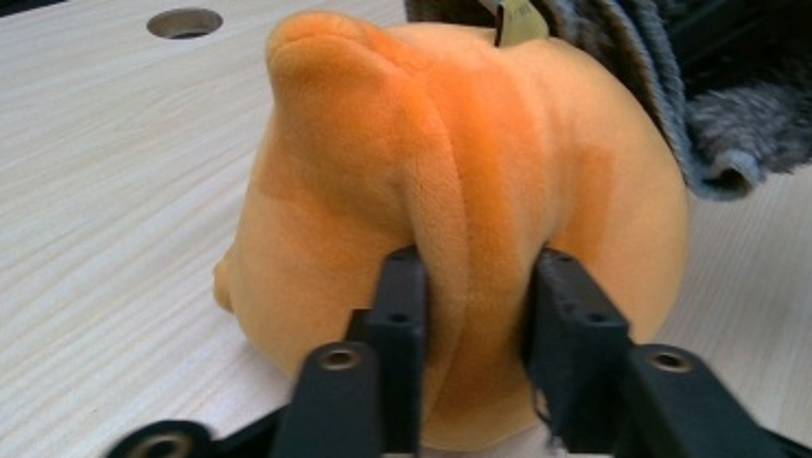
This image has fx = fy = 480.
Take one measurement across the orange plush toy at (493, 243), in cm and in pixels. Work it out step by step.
True size ~ 11.2 cm
Edge pixels: (248, 186), (676, 286)
Size in the image = sqrt((676 - 248)**2 + (286 - 186)**2) = 440 px
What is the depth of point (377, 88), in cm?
8.9
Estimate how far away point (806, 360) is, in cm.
19.1
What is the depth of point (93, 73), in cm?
28.8
